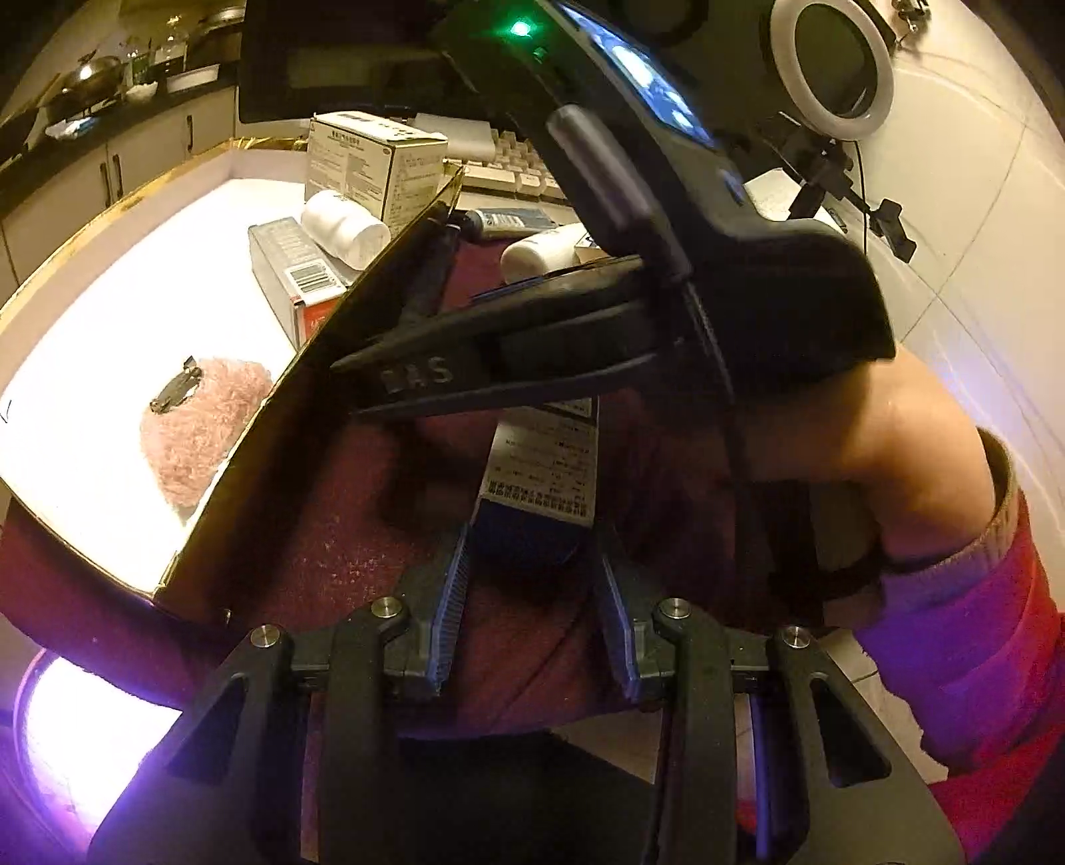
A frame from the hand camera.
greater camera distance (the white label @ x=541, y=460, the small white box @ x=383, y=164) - The small white box.
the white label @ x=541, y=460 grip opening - 3 centimeters.
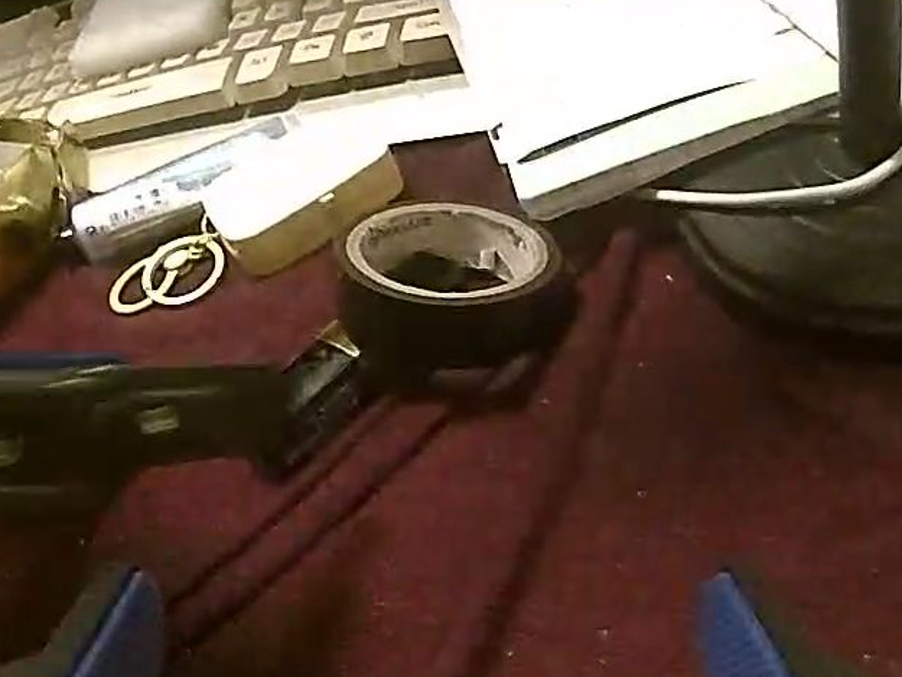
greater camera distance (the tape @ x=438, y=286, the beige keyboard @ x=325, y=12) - The beige keyboard.
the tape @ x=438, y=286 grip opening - 6 centimeters.
